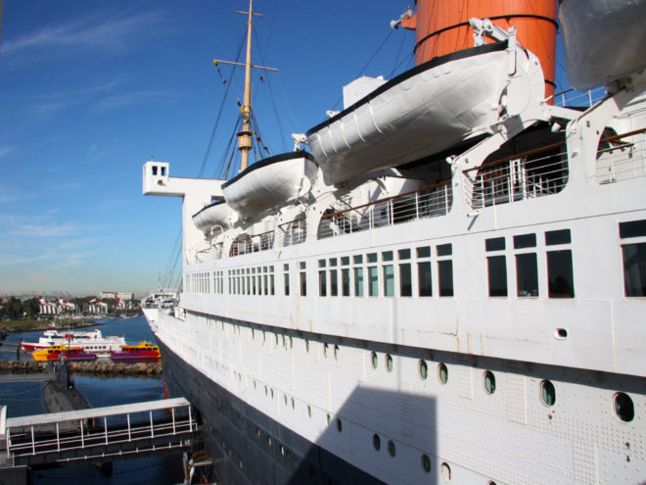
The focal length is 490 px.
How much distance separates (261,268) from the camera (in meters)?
15.3

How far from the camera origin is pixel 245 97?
2739cm

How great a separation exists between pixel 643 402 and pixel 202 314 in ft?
65.0

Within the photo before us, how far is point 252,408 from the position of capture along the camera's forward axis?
51.3 feet

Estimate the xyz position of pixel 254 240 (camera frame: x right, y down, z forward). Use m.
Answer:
(-3.48, -0.10, 24.92)

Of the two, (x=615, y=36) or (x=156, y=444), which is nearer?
(x=615, y=36)

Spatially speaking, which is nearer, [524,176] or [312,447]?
[524,176]

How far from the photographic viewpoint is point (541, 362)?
645cm

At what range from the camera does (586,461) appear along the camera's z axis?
6094mm

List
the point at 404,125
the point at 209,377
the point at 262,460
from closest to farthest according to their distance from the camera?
the point at 404,125, the point at 262,460, the point at 209,377

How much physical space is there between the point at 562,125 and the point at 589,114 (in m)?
3.14

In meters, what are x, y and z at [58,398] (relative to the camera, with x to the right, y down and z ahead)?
(-20.27, 11.91, 37.28)

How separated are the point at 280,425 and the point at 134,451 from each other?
483 inches

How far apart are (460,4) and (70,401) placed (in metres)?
36.5

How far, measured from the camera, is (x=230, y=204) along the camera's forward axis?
18.8 metres

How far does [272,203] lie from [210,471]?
12.8 meters

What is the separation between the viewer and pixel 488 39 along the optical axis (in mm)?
13570

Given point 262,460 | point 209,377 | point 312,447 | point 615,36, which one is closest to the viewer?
point 615,36

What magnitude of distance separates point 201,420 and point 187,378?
8.96ft

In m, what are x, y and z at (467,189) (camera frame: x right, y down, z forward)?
(2.44, -0.89, 8.24)

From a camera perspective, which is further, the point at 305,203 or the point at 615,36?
the point at 305,203

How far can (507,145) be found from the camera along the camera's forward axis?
38.0ft

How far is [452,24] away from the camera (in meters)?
13.8
